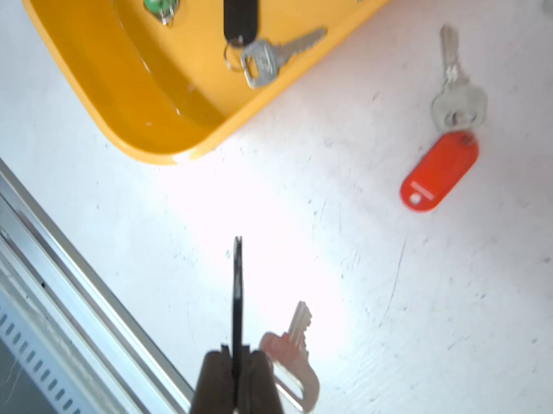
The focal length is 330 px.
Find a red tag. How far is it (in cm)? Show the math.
Pixel: (449, 159)
Edge pixels: (424, 156), (455, 184)
Size in the image = √((455 - 424)² + (184 - 156)²) = 42 px
True size ≈ 2.2 cm
Distance from the camera = focal length · true size / size in the image = 330 · 2.2 / 42 = 17.3 cm
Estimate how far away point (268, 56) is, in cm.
20.9
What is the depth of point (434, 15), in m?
0.18
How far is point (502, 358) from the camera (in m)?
0.20
